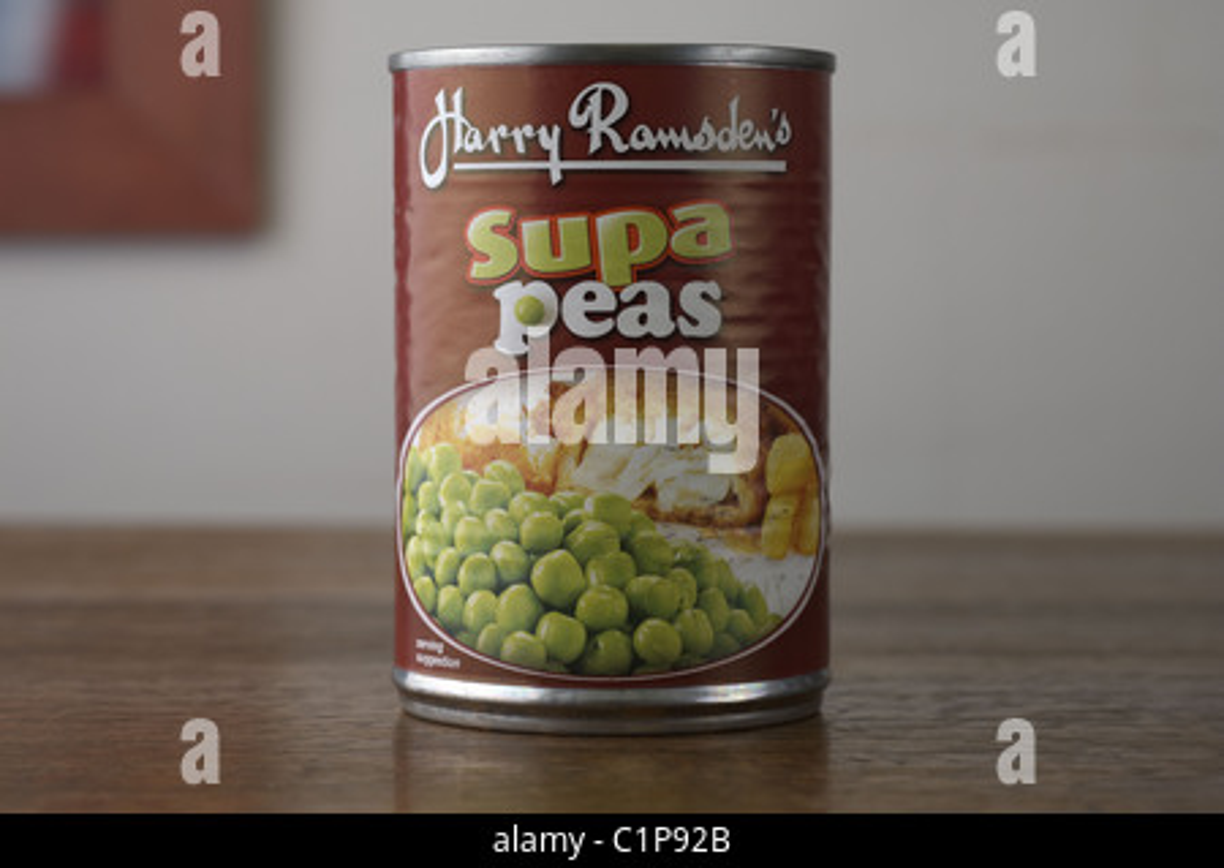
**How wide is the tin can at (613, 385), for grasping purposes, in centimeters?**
7.2

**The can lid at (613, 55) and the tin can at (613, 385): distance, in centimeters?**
5.4

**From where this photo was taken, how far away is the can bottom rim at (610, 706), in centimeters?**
47.5

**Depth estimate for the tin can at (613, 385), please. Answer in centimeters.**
47.6

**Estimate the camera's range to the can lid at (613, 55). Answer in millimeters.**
471

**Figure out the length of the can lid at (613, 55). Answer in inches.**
2.9

